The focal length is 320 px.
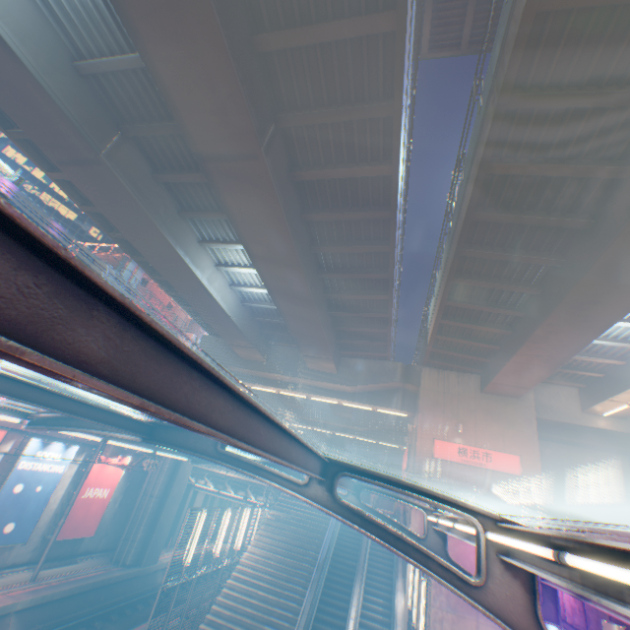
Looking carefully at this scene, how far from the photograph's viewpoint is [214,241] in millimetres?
14531

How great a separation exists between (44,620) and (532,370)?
24.8m

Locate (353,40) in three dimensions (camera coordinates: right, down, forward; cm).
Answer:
(90, -634, 729)

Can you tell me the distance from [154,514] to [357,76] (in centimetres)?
2564

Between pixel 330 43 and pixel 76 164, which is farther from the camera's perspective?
pixel 76 164

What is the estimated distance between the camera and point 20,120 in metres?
9.19

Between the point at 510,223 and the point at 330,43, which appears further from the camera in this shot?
the point at 510,223

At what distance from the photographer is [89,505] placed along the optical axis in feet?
58.4

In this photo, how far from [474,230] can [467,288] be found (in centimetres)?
358

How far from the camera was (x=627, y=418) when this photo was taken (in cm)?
1770

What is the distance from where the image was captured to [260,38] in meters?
7.19

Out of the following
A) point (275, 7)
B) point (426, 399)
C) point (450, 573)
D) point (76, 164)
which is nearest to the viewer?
point (450, 573)

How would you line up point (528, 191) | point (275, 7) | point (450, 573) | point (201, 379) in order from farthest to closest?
point (528, 191) → point (275, 7) → point (450, 573) → point (201, 379)

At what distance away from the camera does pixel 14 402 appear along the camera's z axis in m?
14.6

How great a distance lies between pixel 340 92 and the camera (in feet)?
26.9

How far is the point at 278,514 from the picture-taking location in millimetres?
20141

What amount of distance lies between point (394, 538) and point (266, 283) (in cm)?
1086

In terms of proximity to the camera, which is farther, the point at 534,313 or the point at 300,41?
the point at 534,313

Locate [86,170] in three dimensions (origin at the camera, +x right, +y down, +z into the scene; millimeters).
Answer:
(-7538, -4750, 10375)

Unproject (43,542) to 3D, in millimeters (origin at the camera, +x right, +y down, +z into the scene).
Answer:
(-14031, 11790, 16297)

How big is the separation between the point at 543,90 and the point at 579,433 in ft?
65.9

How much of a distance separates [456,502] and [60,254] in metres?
5.78

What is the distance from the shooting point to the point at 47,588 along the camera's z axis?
14.3m
